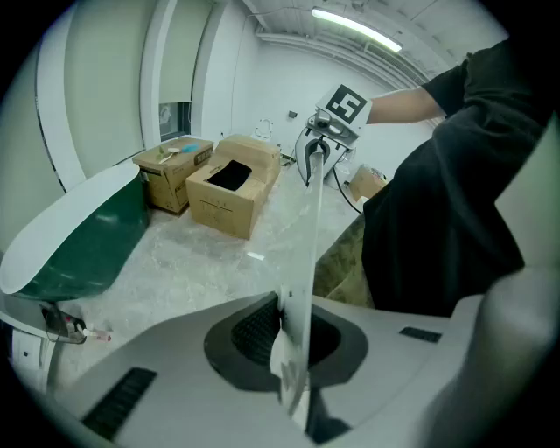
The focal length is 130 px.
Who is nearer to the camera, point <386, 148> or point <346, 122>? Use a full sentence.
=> Between point <386, 148> and point <346, 122>, the one closer to the camera is point <346, 122>.
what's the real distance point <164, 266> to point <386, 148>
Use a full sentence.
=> The real-world distance between point <164, 266> and point <386, 148> is approximately 500 cm.
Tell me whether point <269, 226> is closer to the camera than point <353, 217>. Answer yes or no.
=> yes
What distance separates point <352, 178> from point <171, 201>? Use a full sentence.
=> The straight-line distance between point <352, 178> and point <171, 201> is 427 cm.
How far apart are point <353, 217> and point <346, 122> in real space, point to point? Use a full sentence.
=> Point <346, 122> lies at a distance from point <353, 217> of about 240 cm.
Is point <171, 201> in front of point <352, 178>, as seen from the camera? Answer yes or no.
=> yes
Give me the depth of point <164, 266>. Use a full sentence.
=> In this image, the depth of point <164, 266> is roughly 83 cm.
